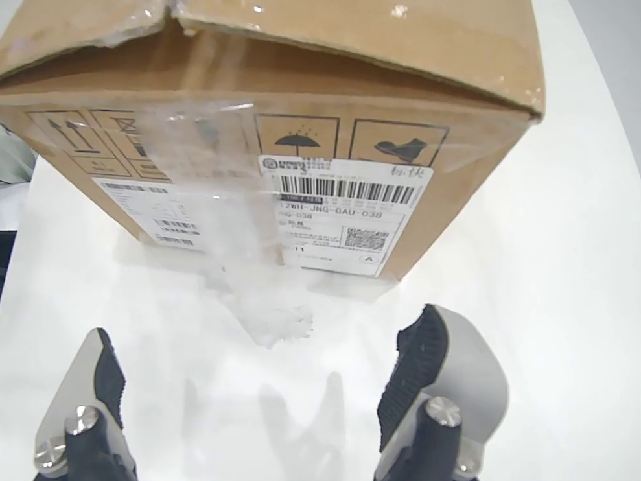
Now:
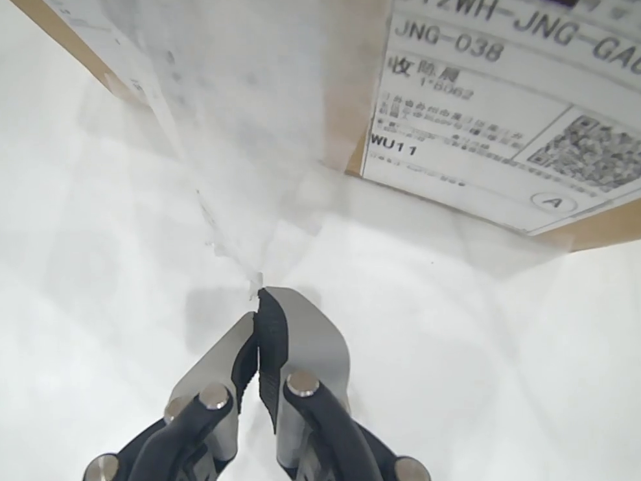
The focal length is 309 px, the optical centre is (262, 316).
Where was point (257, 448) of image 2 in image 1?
[256, 436]
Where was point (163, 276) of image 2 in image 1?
[179, 339]
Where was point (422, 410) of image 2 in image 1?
[348, 383]
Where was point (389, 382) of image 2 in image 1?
[325, 372]
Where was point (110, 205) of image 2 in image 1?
[140, 303]
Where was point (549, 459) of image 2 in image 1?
hidden
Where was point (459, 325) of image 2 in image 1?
[355, 330]
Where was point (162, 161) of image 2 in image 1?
[171, 273]
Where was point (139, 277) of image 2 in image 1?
[163, 343]
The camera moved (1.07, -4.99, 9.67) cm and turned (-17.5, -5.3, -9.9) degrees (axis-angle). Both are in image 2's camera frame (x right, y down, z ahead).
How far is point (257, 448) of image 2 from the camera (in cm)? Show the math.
Match in image 1: (256, 436)
Lens distortion: small
Corrected for the turn = (256, 436) rotated by (17.5, 5.3, 9.9) degrees = (273, 336)
Parallax in y = 336 - 448 = -112 px
Pixels from centre = 336 - 316 = 20 px
Depth = (focal length · move down - pixels from centre · move ahead) / parallax = (309 · (-4.99) - 20 · 9.67) / (-112) = (-1541.91 - 193.4) / (-112) = -1735.31 / (-112) = 15.5 cm
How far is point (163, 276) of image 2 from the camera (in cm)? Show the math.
Match in image 1: (179, 339)
Lens distortion: small
Corrected for the turn = (179, 339) rotated by (17.5, 5.3, 9.9) degrees = (213, 232)
Parallax in x = 213 - 163 = 50 px
Pixels from centre = 213 - 262 = -49 px
Depth = (focal length · move right - pixels from centre · move ahead) / parallax = (309 · 1.07 - (-49) · 9.67) / 50 = (330.63 - (-473.83)) / 50 = 804.46 / 50 = 16.1 cm
